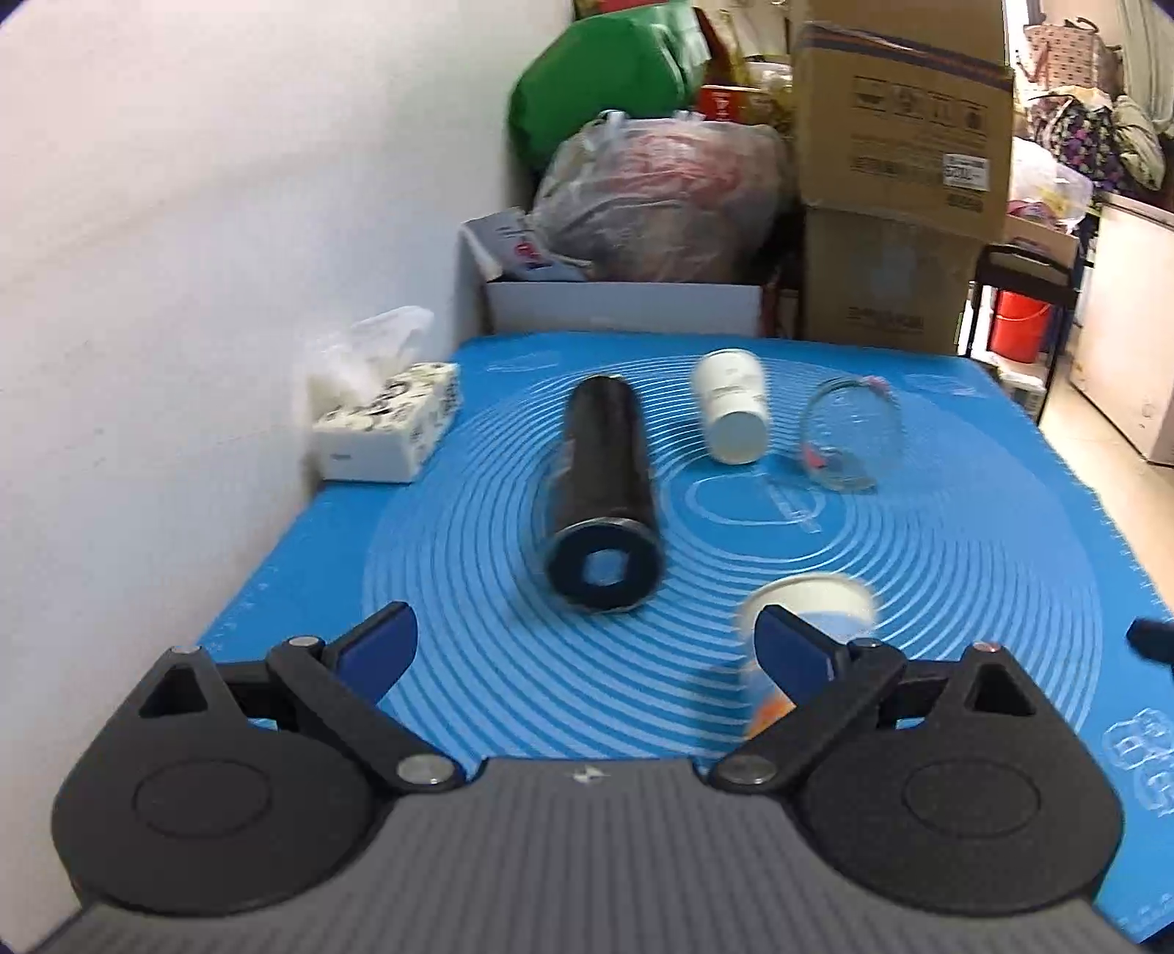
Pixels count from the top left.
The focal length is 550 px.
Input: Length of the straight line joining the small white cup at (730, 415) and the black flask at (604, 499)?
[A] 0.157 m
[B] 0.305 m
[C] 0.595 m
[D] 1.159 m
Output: A
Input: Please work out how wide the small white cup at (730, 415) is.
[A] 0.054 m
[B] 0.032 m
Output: A
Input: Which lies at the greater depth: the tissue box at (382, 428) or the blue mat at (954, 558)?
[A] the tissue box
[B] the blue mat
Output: A
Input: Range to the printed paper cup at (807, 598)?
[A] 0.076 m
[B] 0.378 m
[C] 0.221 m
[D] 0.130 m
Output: C
